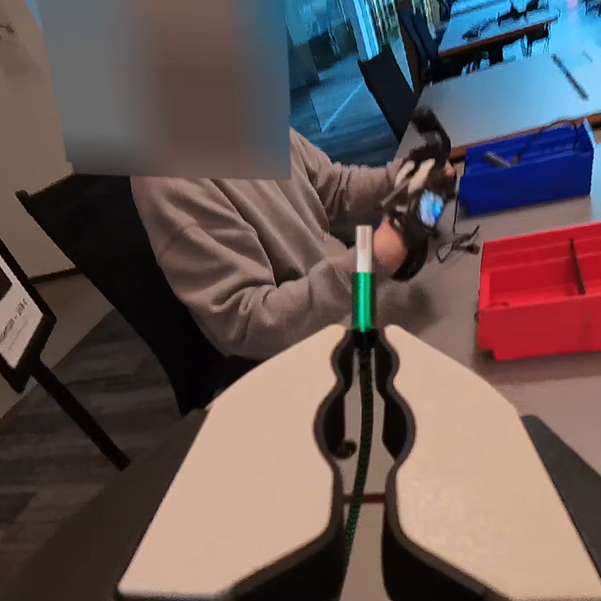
Is the seated person at [248, 254] less than 200 cm from the camera? Yes or no?
Yes.
how much farther is the blue bin at [526, 170] compared to the point at [211, 448]
Use centimeters. A rough figure will do.
97 cm.
is the point at [365, 461] behind the point at [422, 415] depth-wise
Yes or no?
Yes.
Measure the straight-line distance from the seated person at [248, 254] to the point at [422, 415]. Use centimeters. A rough figure will do.
79 cm.
Find the distance between the point at [549, 88] and the blue bin at [526, 170]. Use centimeters. A rough figure will do.
93 cm.
What's the camera depth reading for the point at [54, 570]? Use centimeters. A rough figure will do.
7 cm.
Report the point-to-point distance between the point at [211, 448] and the point at [365, 461]. Use centimeters. A rough figure will do.
11 cm.
